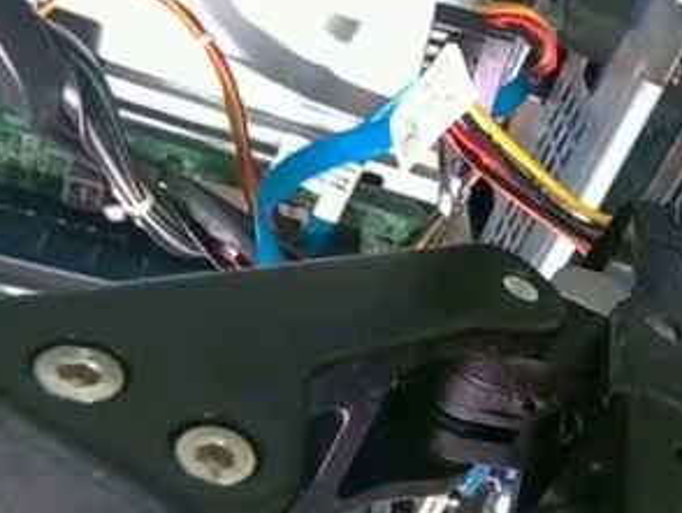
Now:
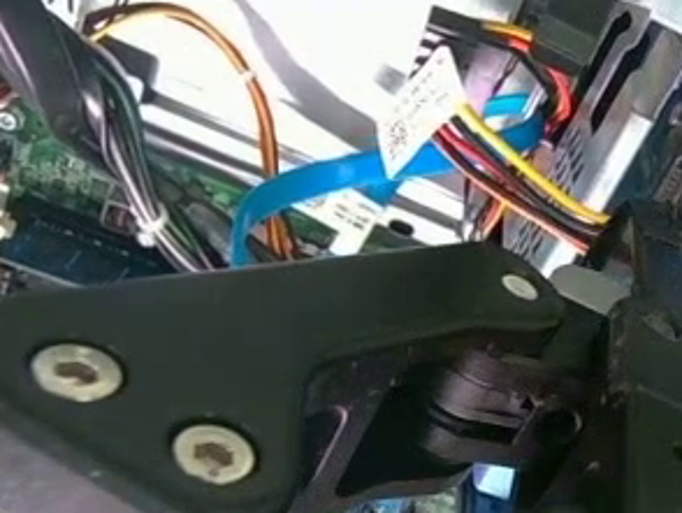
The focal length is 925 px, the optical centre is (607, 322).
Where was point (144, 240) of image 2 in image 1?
[114, 214]
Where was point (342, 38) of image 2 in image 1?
out of view
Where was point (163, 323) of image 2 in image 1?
on the gripper
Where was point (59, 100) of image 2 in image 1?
[43, 96]
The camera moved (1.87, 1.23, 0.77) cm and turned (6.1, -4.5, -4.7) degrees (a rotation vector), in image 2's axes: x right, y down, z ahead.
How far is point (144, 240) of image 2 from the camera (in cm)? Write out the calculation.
Match in image 1: (114, 214)
Lens distortion: small
Without the rotation = (114, 214) rotated by (-6.1, 4.5, 4.7) degrees = (213, 280)
Disparity in x = 213 - 144 = 69 px
Pixels from centre = 213 - 607 = -394 px
Depth = (focal length * move right - pixels from centre * move ahead) / disparity = (925 * 1.87 - (-394) * 0.77) / 69 = (1729.75 - (-303.38)) / 69 = 2033.13 / 69 = 29.5 cm
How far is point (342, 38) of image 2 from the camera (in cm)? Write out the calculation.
Match in image 1: out of view, so can't triangulate
Depth by eye ~ 29.7 cm
